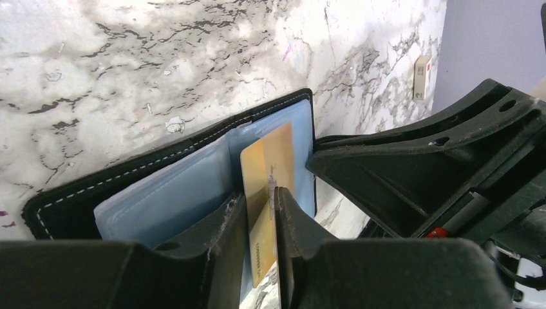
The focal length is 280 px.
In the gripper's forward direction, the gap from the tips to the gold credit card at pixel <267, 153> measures 0.018 m.
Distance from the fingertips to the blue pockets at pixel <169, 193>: 0.050 m.
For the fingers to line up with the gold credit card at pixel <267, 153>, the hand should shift 0.003 m to the right.
